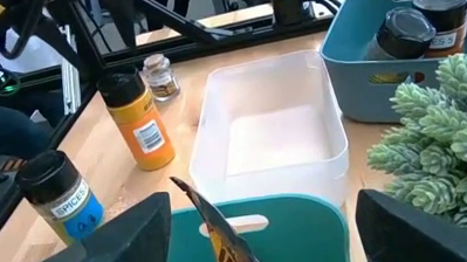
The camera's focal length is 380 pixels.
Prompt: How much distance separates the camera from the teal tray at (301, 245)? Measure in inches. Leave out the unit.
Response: 9.9

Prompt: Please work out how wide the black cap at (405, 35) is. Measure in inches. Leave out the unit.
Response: 1.6

